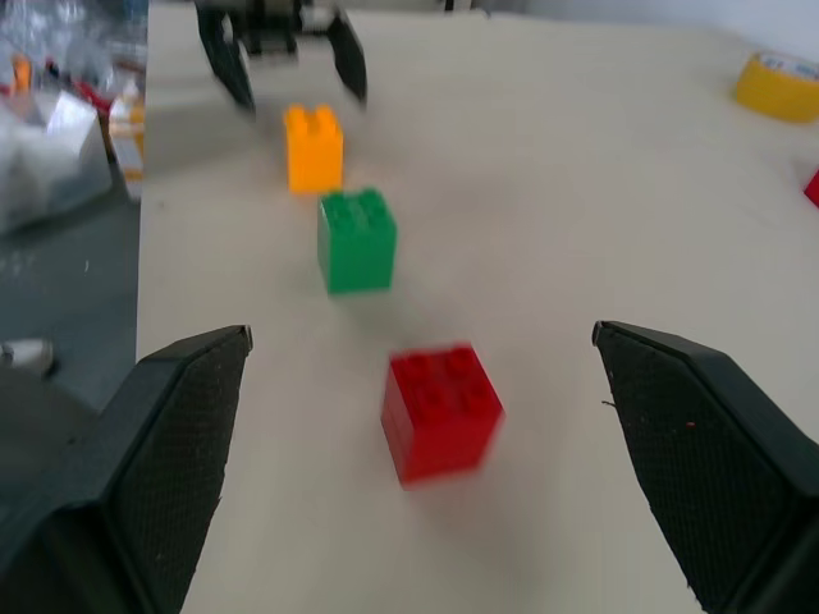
[INFO] the orange-yellow cube at (312,146) width across: 1.2 in
[INFO] the orange-yellow cube at (312,146) estimated length: 1.9 in
[INFO] the green cube at (357,241) camera depth: 8.8 in
[INFO] which nearer the red cube at (440,412) vs the orange-yellow cube at (312,146): the red cube
